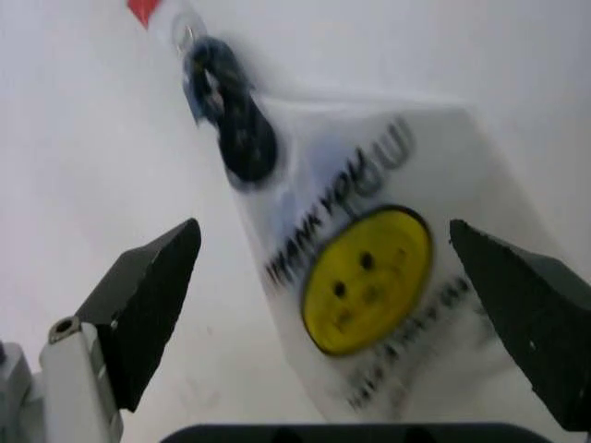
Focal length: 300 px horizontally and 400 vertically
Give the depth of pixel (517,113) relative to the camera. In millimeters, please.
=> 246 mm
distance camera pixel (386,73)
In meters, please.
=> 0.259 m
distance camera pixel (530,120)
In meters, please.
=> 0.246 m
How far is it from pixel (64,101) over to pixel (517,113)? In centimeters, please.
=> 47.5 cm
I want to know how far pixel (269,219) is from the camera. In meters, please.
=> 0.321 m
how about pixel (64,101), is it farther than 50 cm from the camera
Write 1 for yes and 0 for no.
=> 0
